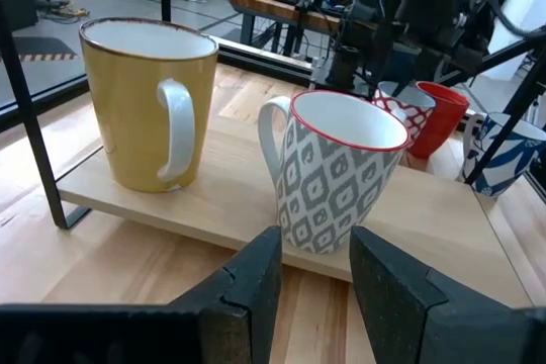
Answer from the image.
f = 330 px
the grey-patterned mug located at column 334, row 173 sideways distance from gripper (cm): right by 1.7
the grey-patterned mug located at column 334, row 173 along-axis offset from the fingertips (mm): 99
